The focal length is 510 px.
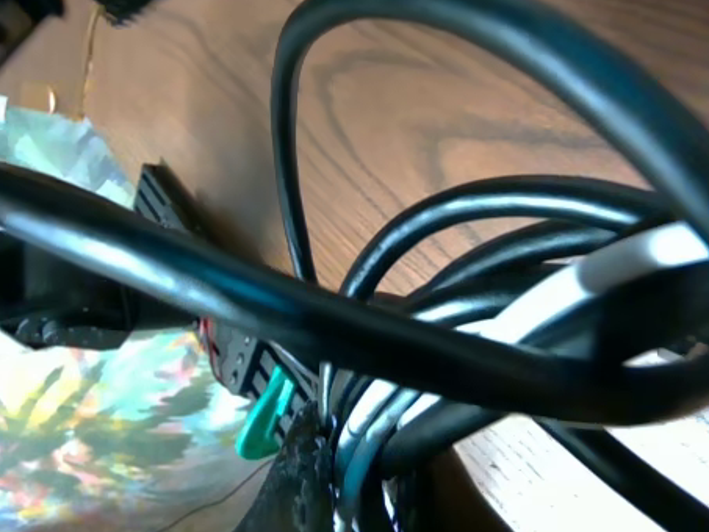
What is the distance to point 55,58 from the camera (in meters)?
0.768

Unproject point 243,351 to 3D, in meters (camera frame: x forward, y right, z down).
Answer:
(0.377, -0.082, 0.063)

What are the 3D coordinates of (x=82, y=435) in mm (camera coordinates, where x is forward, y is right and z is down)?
(1245, -671, 418)

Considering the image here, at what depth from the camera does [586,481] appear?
219 mm

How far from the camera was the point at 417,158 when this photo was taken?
0.947ft

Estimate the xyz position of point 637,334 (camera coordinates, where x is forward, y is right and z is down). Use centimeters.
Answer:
(6.3, 3.5, 0.8)

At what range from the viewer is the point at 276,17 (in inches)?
15.64

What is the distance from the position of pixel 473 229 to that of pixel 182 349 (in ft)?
3.823

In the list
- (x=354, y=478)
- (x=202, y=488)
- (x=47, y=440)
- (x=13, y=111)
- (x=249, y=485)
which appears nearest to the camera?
(x=354, y=478)

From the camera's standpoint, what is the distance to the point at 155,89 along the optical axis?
58.3cm

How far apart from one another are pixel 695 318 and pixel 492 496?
22.1 centimetres

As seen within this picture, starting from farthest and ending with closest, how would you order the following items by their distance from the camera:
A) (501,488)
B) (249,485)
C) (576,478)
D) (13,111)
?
(249,485) → (13,111) → (501,488) → (576,478)

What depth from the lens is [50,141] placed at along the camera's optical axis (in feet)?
2.726

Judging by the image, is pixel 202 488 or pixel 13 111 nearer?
pixel 13 111

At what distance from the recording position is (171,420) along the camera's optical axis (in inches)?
54.96

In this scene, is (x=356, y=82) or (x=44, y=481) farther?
(x=44, y=481)

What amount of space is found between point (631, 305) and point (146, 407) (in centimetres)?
142.7

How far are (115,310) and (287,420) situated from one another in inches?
5.56

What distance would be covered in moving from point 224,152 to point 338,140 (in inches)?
6.33

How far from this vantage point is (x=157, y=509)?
1.543m

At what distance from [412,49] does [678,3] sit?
13.7 cm

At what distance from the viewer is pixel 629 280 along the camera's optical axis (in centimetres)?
6.3

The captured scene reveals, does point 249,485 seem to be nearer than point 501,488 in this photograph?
No
